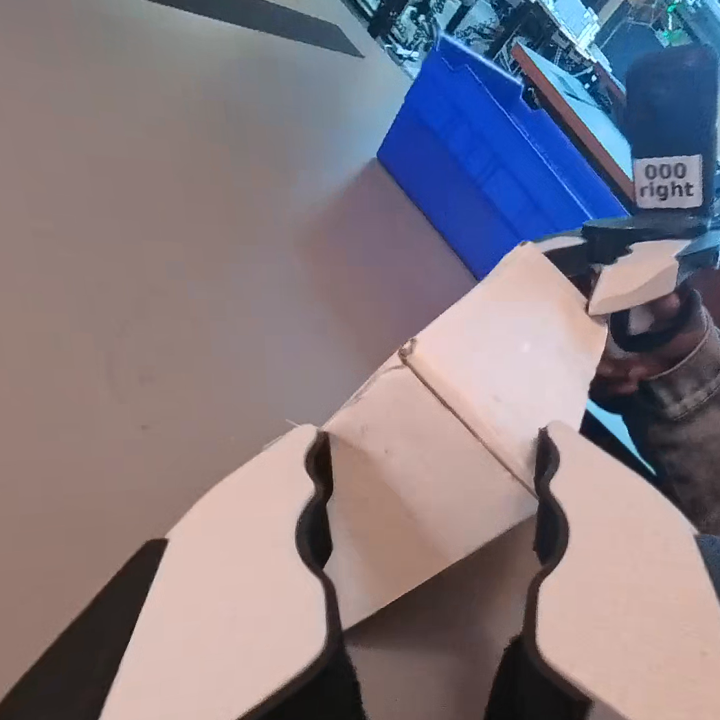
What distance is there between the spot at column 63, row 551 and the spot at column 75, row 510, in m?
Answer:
0.014 metres
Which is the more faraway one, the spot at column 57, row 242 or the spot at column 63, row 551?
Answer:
the spot at column 57, row 242
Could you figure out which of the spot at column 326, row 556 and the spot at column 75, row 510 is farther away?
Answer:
the spot at column 75, row 510
